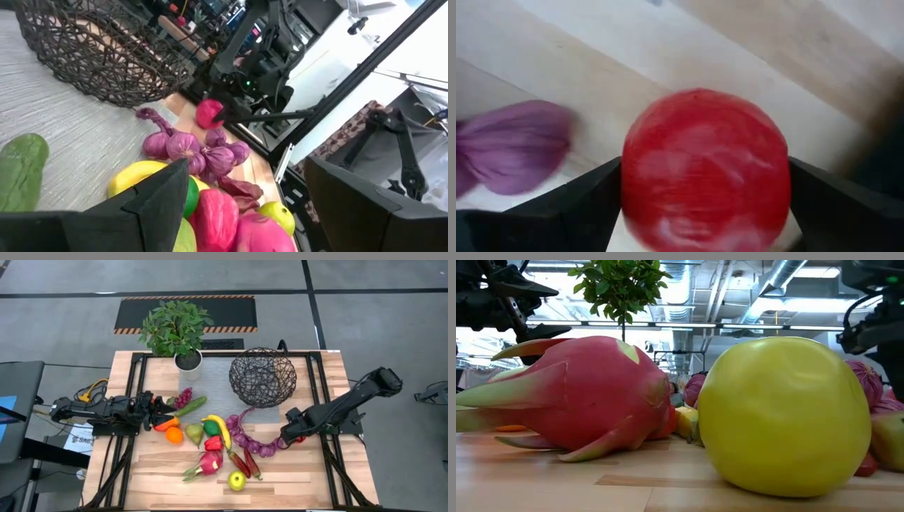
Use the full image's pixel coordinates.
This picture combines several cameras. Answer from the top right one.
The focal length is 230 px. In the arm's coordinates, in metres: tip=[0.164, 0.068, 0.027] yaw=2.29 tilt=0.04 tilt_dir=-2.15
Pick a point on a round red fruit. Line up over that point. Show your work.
Round red fruit: at (705, 168)
Where the gripper would land: (703, 165)
Error right in the picture ≈ -0.002 m
Error up in the picture ≈ 0.015 m
Picture right, in the arm's axes = (cos(yaw), sin(yaw)) = (cos(2.29), sin(2.29)) = (-0.659, 0.752)
Picture up, in the arm's axes = (-sin(yaw), cos(yaw)) = (-0.752, -0.659)
Move = error right · picture right + error up · picture up = -0.002 · (-0.659, 0.752) + 0.015 · (-0.752, -0.659) = (-0.010, -0.011) m
New position = tip + move = (0.164, 0.068) + (-0.010, -0.011) = (0.154, 0.057) m
Length of the move = √((-0.010)² + (-0.011)²) = 0.015 m
Lined up before moving (within 0.02 m)? 0.015 < 0.02, so yes
